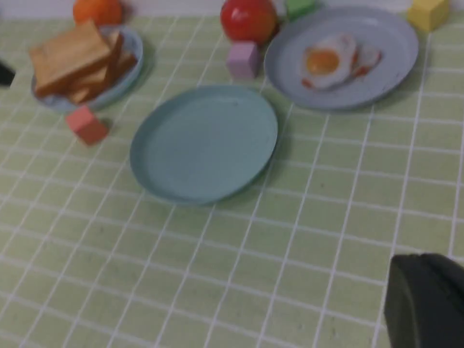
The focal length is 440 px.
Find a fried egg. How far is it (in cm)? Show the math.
Position in the image: (330, 56)
Edge pixels: (301, 72), (357, 51)
Apparent span = sqrt((357 - 301)^2 + (72 - 51)^2) = 60 px
Actual span: about 7.3 cm
Distance from the camera = focal length * actual span / apparent span = 440 * 7.3 / 60 = 53.5 cm
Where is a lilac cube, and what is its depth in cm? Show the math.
Position in the image: (242, 59)
Edge pixels: (243, 41), (243, 79)
Apparent span = 79 - 41 = 38 px
Actual span: about 4.8 cm
Distance from the camera = focal length * actual span / apparent span = 440 * 4.8 / 38 = 55.6 cm
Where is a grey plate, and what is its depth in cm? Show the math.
Position in the image: (380, 29)
Edge pixels: (265, 58), (416, 58)
Apparent span = 416 - 265 = 151 px
Actual span: about 18.7 cm
Distance from the camera = focal length * actual span / apparent span = 440 * 18.7 / 151 = 54.5 cm
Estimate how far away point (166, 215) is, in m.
0.502
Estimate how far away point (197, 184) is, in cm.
51.0
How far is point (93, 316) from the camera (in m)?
0.457
